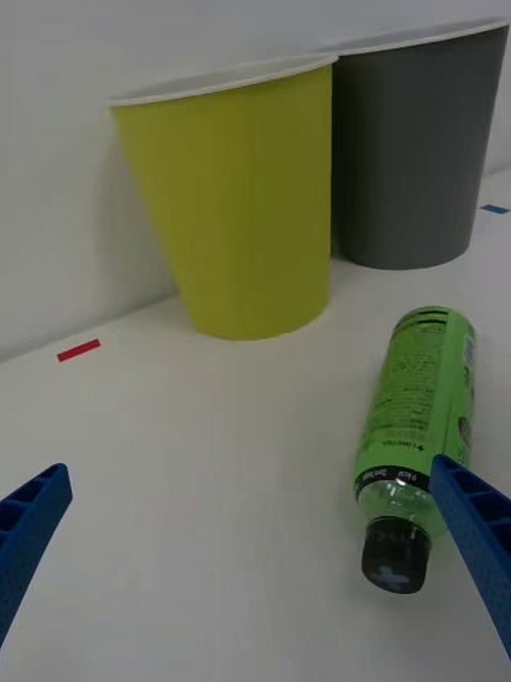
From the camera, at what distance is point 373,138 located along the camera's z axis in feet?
1.551

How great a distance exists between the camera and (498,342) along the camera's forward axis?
0.409 m

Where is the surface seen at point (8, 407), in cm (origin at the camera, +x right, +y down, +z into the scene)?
(-23.4, 6.3, 45.9)

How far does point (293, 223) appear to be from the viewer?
424mm

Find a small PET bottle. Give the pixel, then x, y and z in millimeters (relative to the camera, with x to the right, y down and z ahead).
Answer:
(418, 426), at (90, 47, 267)

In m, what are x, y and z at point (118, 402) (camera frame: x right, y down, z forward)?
(-0.123, 0.055, 0.435)

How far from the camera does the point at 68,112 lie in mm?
470

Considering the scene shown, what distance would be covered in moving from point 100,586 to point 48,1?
47.9cm

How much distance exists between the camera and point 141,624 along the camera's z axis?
257 millimetres

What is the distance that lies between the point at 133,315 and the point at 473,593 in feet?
1.467

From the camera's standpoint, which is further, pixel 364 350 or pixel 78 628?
pixel 364 350

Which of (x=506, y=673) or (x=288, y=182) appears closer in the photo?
(x=506, y=673)

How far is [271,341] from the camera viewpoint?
18.84 inches

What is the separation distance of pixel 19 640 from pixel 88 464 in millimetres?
129

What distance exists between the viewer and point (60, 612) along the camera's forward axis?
10.67 inches

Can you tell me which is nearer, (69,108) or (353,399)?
(353,399)

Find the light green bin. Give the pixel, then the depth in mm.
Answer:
(241, 199), 393 mm

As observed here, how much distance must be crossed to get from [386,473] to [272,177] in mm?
247

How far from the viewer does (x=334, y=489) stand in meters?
0.311

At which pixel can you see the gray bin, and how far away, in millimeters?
[416, 144], 466 millimeters
